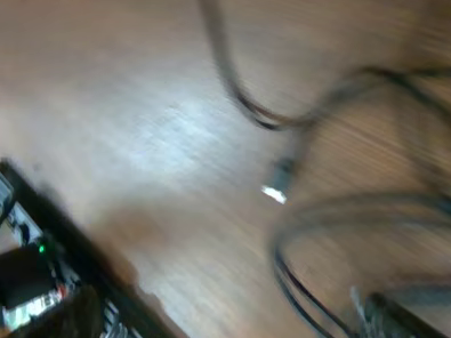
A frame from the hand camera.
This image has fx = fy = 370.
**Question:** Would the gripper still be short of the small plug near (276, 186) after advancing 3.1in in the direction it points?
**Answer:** yes

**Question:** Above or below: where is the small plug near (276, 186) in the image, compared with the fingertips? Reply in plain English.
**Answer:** In the image, the small plug near (276, 186) is above the fingertips.

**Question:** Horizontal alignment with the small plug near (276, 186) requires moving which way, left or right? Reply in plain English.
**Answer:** Horizontally, the small plug near (276, 186) is offset from the gripper to the right.

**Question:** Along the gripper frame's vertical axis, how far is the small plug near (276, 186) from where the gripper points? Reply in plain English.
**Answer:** In the end effector's frame, the vertical correction needed to align with the small plug near (276, 186) is 1.1in down.

